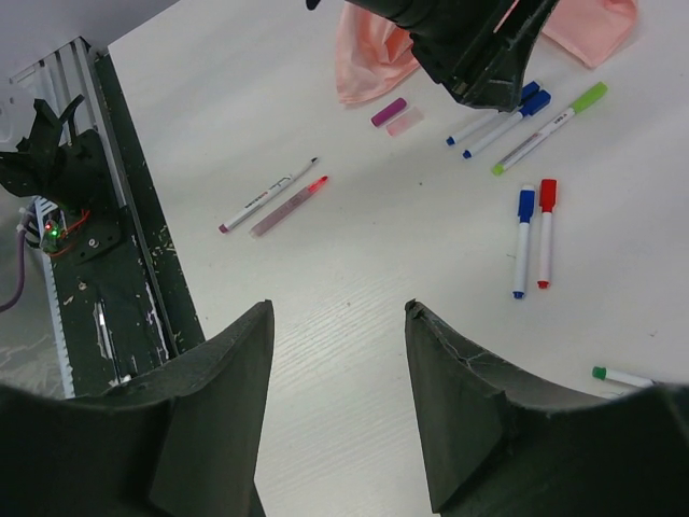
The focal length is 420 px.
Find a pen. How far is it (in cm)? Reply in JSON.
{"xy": [259, 201], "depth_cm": 47.1}
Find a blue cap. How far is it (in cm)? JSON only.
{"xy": [528, 196], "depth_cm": 39.3}
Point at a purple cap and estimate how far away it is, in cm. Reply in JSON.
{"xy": [385, 113], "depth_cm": 46.8}
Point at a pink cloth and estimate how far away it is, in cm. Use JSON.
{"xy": [374, 58], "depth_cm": 48.7}
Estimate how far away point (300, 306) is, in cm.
42.3
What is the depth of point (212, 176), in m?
0.508
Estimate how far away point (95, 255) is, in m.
0.499
